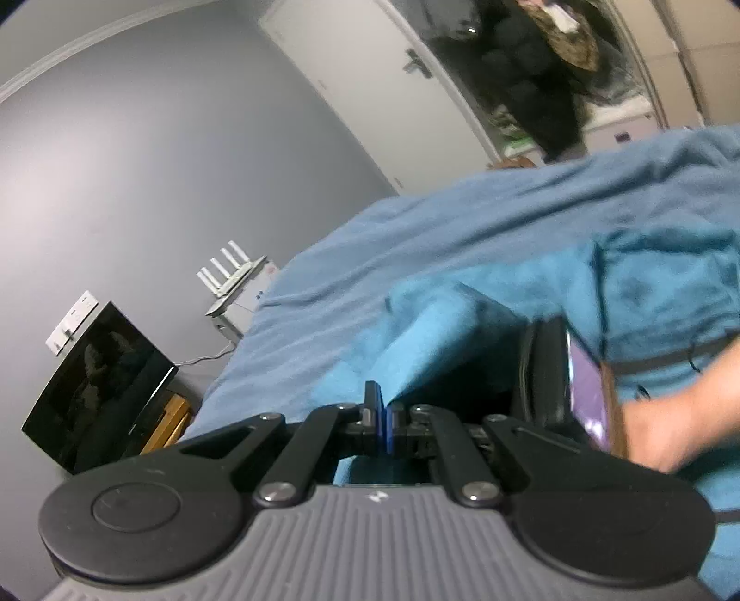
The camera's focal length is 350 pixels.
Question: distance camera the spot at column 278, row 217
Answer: 2027 mm

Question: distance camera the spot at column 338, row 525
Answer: 53 mm

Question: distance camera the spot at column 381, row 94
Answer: 2204 mm

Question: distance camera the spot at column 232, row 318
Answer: 1531 mm

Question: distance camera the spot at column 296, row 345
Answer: 691 mm

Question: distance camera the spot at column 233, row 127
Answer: 1868 mm

